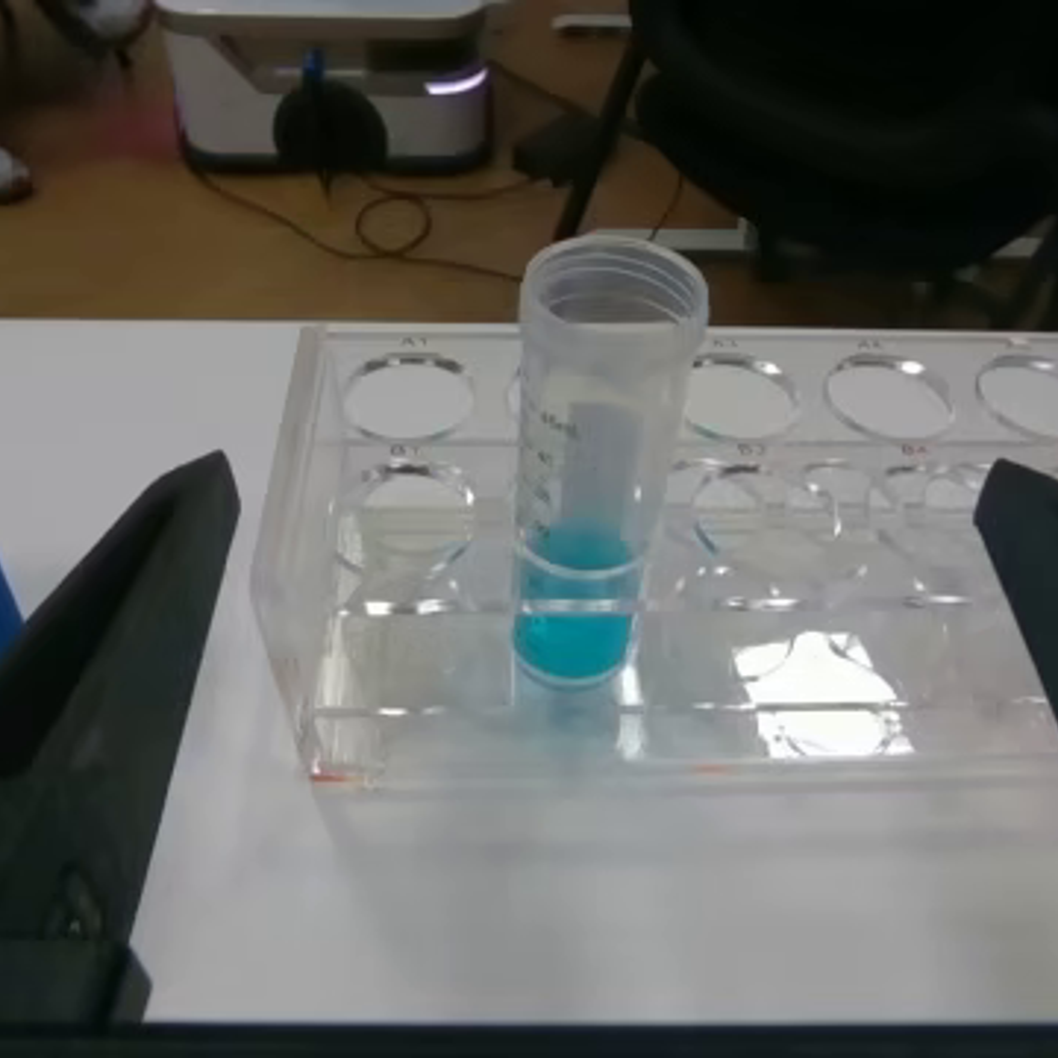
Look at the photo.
the tube est. width (millimetres): 27
the tube z distance from camera (millimetres): 166
